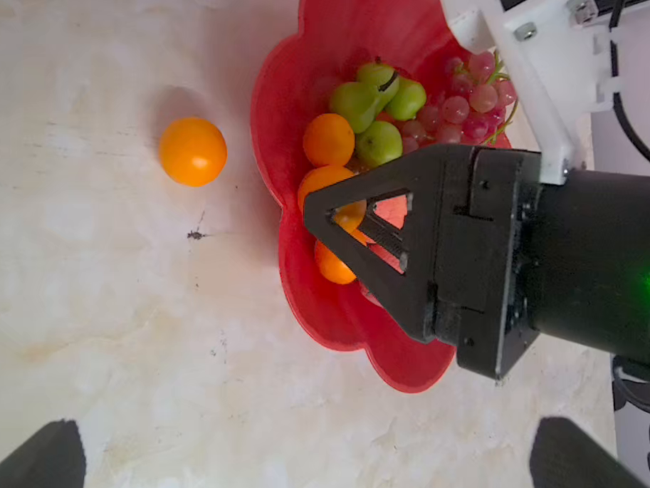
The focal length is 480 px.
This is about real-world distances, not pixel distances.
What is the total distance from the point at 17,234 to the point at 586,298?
0.22 metres

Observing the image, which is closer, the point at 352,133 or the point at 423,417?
the point at 352,133

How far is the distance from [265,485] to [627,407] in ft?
1.98

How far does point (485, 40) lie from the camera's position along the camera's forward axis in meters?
0.18

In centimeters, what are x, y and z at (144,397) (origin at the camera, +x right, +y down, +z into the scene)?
(-8.7, 6.7, 23.5)

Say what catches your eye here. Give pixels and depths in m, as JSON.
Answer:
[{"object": "red scalloped fruit bowl", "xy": [340, 7], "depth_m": 0.277}]

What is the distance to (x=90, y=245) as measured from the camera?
8.54 inches

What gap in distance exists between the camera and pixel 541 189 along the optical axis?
16.3 centimetres

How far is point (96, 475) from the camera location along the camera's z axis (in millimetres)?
222

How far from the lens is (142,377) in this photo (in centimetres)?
23.5

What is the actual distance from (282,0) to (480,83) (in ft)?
0.50

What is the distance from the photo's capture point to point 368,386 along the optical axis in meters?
0.34

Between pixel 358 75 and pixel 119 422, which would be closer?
pixel 119 422

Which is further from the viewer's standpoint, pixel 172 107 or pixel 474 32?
pixel 172 107

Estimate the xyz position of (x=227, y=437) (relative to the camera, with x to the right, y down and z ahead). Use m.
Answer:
(-0.053, 0.094, 0.267)

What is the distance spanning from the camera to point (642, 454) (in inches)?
26.86

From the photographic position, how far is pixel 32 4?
19.6 centimetres

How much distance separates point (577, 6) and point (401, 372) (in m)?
0.20
